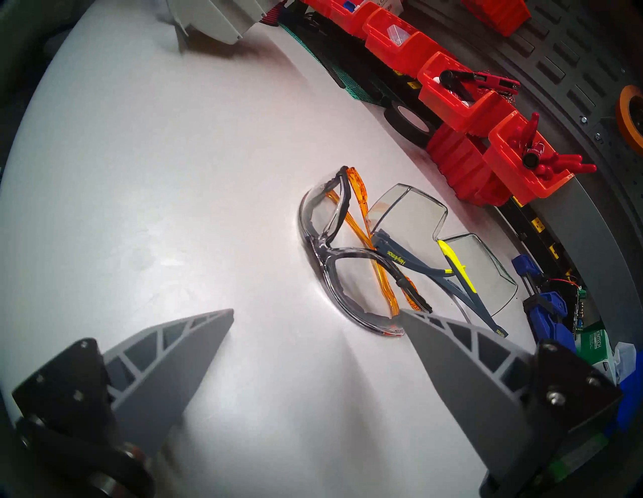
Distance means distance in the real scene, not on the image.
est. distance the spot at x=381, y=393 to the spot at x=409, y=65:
47.5 cm.
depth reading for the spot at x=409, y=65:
37.2 cm.
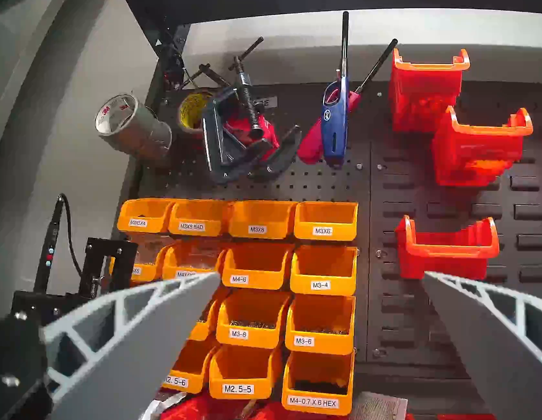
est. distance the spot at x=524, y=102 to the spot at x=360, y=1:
38.5 cm.
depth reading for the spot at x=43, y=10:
89.3 cm.
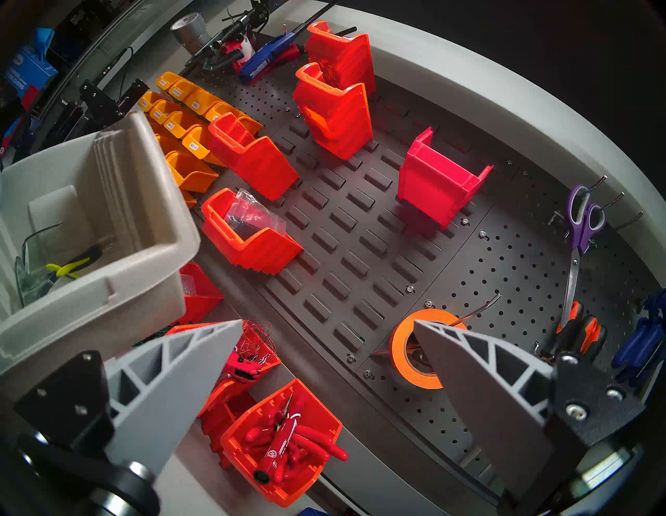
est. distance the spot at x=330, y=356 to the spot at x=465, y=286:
25.3 cm.
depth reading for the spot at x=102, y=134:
21.6 cm.
